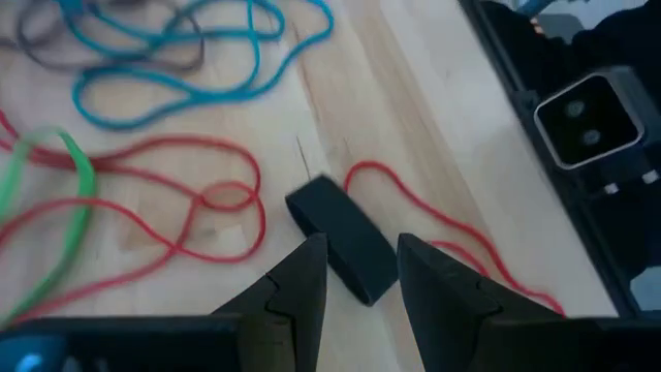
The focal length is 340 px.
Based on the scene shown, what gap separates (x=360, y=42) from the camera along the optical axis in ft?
0.629

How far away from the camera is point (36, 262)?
108 millimetres

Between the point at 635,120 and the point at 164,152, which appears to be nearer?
the point at 164,152

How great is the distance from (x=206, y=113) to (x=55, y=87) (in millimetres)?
55

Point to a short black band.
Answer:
(346, 248)

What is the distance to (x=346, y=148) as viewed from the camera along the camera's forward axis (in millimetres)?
164

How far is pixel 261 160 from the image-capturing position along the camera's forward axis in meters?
0.147

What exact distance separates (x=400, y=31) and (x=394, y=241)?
0.436ft

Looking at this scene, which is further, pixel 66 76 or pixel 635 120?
pixel 635 120

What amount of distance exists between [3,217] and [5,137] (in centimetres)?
2.9

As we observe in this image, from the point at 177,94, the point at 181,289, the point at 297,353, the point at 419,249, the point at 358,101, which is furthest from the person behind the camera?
the point at 358,101

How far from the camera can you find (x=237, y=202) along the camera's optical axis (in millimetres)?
137

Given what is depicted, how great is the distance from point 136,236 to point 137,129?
1.71 inches

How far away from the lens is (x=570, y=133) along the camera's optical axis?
7.42 inches

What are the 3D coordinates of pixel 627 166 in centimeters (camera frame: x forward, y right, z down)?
(17.6, 15.6, -1.2)

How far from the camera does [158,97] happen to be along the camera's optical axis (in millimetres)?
141

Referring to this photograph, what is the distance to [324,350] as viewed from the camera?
5.10 inches

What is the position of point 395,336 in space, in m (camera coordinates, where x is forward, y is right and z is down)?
(0.141, 0.026, 0.062)
